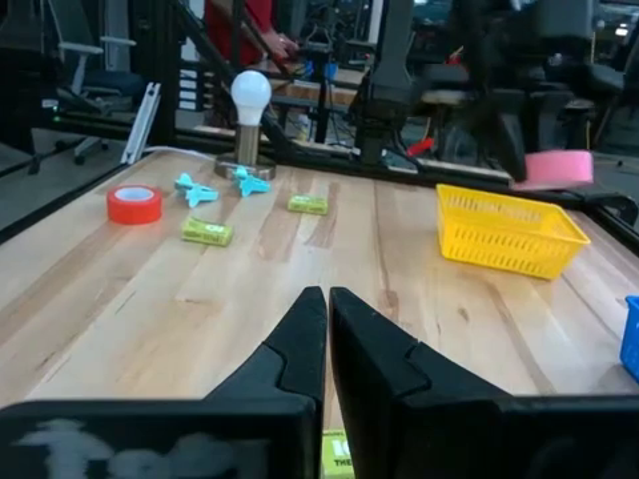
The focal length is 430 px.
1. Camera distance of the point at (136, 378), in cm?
about 28.1cm
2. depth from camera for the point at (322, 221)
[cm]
about 55.5cm
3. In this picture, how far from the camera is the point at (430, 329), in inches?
about 15.1in
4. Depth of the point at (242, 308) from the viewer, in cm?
about 36.9cm
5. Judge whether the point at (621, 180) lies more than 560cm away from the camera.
no
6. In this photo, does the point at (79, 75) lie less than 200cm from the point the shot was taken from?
no
